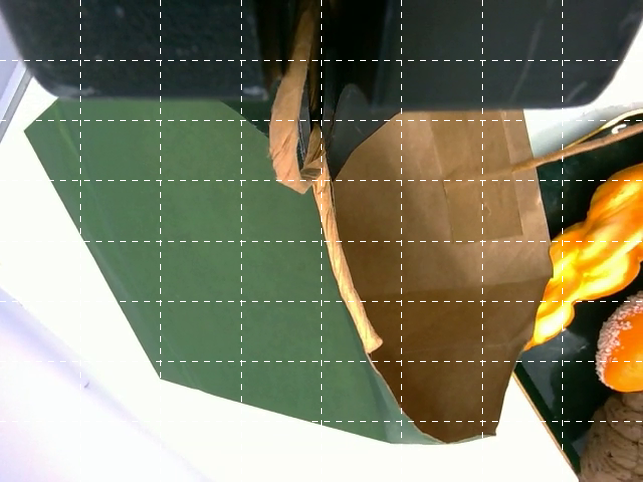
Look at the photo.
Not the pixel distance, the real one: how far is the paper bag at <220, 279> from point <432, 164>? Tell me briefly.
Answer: It's about 14.0 cm.
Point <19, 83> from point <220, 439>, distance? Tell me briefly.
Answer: Straight line: 42.7 cm.
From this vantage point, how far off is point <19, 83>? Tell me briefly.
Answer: Looks like 36.7 cm.
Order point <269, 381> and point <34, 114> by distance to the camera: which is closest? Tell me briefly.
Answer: Point <269, 381>, by the look of it.
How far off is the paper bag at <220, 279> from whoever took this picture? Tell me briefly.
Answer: That's 20.2 cm.
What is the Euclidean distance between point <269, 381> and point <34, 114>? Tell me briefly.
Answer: 34.5 cm
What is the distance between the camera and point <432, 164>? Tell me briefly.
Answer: 23.7 cm or so.
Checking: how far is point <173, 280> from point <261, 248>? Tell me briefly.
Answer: It comes to 8.1 cm.
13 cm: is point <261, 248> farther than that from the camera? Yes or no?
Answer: yes
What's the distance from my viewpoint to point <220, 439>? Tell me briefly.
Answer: Looks like 46.0 cm.
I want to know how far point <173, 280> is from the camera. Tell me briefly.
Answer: Approximately 22.9 cm.
